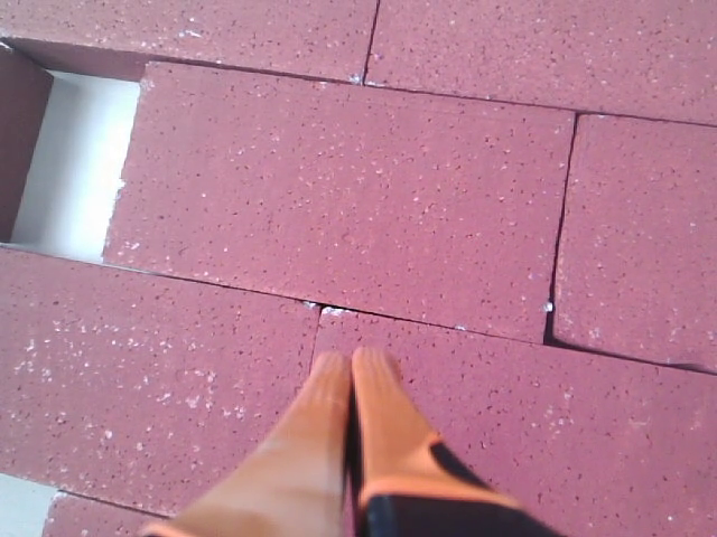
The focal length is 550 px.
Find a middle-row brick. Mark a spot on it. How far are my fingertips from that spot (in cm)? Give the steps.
Where the fingertips would meet: at (354, 392), depth ≈ 12.0 cm
Middle-row brick: at (348, 201), depth ≈ 29.1 cm
Ahead = object depth - fingertip depth = 29.1 - 12.0 = 17.1 cm
Right of the fingertips ≈ -0.3 cm
Down from the fingertips ≈ -5.5 cm
Distance = √(ahead² + right² + down²) = √(17.1² + (-0.3)² + (-5.5)²) = 18.0 cm
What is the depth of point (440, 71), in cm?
29.2
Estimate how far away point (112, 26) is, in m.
0.326
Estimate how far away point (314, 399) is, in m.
0.092
